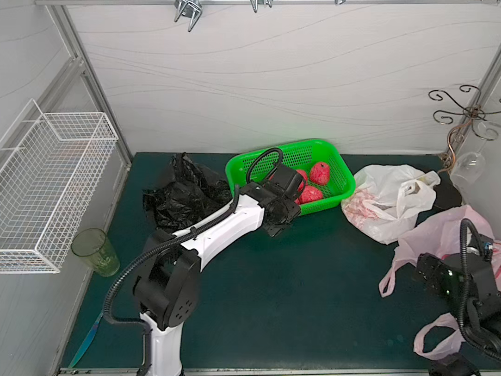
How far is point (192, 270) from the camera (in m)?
0.483
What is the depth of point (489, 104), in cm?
106.9
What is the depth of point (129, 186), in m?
1.180
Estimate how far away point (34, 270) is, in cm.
60.4
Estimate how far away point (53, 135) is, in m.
0.814
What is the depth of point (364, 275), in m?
0.946
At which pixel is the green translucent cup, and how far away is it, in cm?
(92, 243), 85.7 cm
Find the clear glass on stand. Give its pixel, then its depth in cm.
(471, 165), 89.2 cm
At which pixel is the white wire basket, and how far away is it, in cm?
(21, 211), 69.6 cm
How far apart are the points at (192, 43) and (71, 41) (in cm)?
31.6
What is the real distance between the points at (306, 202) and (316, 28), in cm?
49.1
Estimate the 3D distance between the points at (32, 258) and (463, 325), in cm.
71.2
